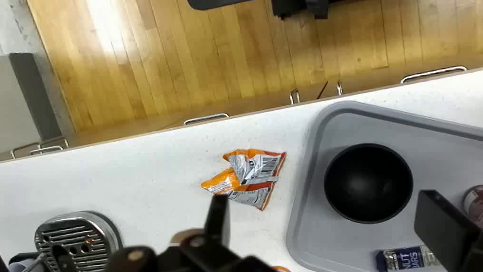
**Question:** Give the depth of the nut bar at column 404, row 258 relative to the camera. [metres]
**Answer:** 0.566 m

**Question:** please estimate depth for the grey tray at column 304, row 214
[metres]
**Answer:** 0.605 m

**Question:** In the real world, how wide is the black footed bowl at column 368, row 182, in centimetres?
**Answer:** 12.2 cm

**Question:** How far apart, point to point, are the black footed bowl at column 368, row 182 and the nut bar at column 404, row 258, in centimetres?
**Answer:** 14.2 cm

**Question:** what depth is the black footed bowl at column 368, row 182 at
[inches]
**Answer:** 21.5 in

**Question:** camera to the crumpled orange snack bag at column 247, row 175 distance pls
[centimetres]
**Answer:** 55.2 cm

